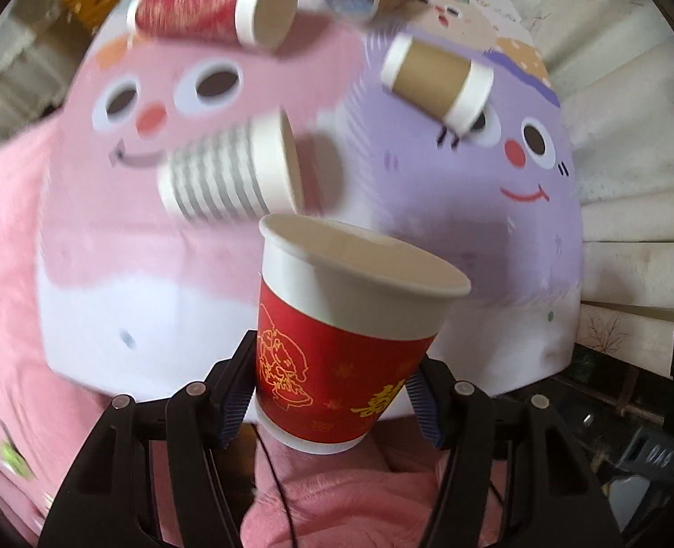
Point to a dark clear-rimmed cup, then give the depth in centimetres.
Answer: I don't see the dark clear-rimmed cup anywhere in the frame.
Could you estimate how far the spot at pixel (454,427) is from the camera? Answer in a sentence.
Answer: The distance between the camera and the spot at pixel (454,427) comes out to 6.8 cm.
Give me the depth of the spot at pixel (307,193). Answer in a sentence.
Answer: The distance from the camera to the spot at pixel (307,193) is 22.1 cm.
